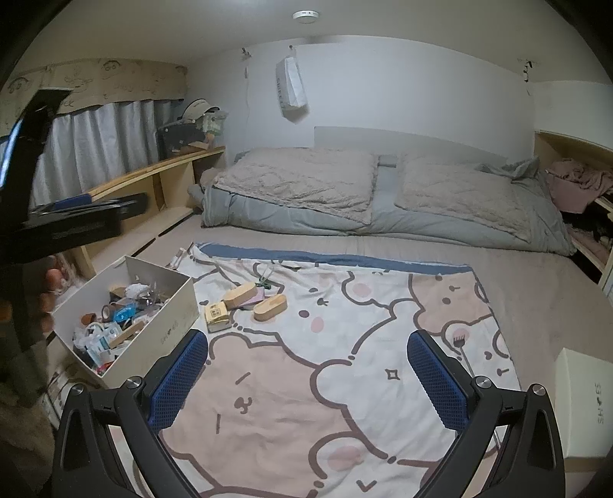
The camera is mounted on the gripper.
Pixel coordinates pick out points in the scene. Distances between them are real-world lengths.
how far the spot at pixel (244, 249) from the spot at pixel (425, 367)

29.4 inches

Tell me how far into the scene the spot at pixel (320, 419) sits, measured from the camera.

12.3 inches

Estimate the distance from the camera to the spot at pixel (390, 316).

20.2 inches

